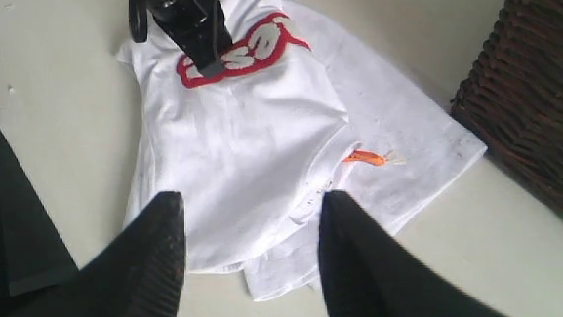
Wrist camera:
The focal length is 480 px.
In the gripper's forward direction, the gap from the tips to the T-shirt at (252, 132) measures 32.2 centimetres.
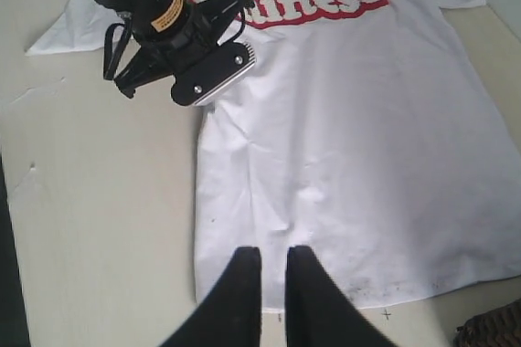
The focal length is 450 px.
In the gripper's forward direction, the gap from the tips to the whole shirt at (345, 135) measures 38.9 centimetres.
